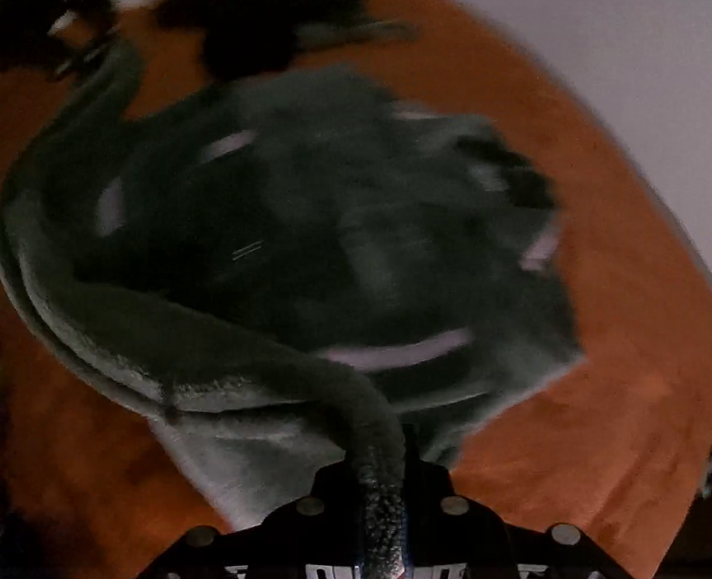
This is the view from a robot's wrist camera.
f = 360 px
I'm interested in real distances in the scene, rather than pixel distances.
**Question:** Now find how far the point at column 501, row 93 is from the point at column 540, row 447.
**Answer:** Approximately 27 inches

**Question:** Tell me the distance from the viewpoint to the point at column 540, row 447.
**Answer:** Approximately 13 inches

**Question:** Need the closer of the point at column 116, row 448 and the point at column 636, row 95 to the camera.
**Answer:** The point at column 116, row 448

**Question:** Give the depth of the point at column 517, row 190 relative to the camera.
**Answer:** Approximately 18 inches

